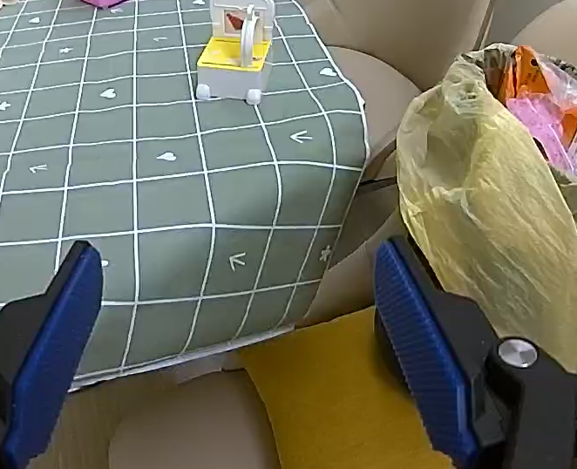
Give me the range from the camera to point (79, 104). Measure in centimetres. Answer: ~41.6 centimetres
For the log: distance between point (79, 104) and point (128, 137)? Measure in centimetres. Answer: ~7.1 centimetres
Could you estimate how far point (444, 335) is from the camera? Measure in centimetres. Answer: ~9.3 centimetres
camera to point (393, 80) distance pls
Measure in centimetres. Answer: ~109.2 centimetres
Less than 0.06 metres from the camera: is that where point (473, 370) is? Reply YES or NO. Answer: NO
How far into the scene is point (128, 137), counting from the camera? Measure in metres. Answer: ~0.387 metres
